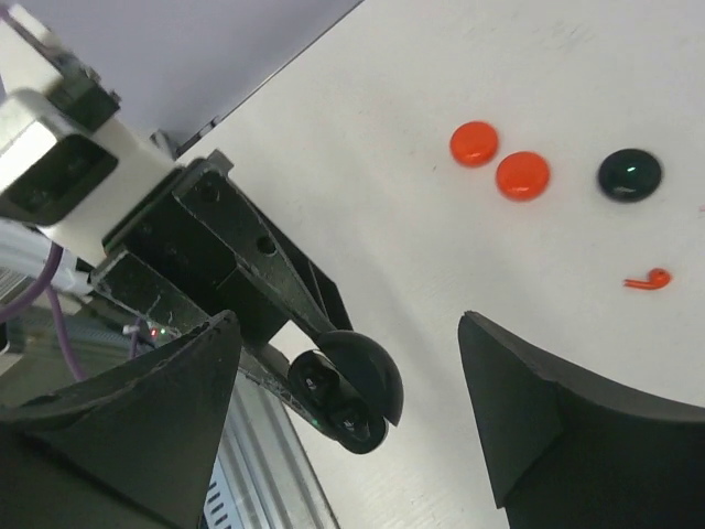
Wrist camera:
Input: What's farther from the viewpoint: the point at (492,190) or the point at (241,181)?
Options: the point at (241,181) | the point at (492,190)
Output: the point at (241,181)
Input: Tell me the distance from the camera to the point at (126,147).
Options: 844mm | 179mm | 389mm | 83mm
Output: 179mm
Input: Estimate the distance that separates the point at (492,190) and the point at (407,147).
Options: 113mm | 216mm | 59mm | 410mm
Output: 113mm
